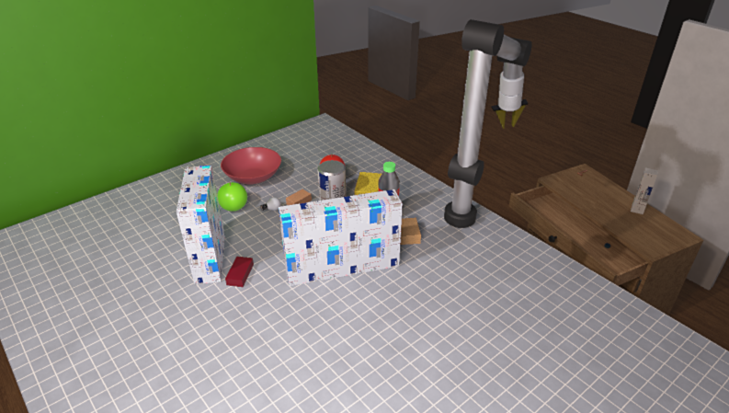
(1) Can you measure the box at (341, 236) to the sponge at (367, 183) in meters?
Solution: 0.37 metres or so.
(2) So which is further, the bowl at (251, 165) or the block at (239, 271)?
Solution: The bowl is the farther one.
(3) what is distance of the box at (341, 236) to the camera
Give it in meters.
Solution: It's 1.23 metres away.
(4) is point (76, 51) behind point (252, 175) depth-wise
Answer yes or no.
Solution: no
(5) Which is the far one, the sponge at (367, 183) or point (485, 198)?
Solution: Point (485, 198).
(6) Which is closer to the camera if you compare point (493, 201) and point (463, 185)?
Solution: I'd say point (463, 185).
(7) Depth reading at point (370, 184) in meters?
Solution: Around 1.57 metres.
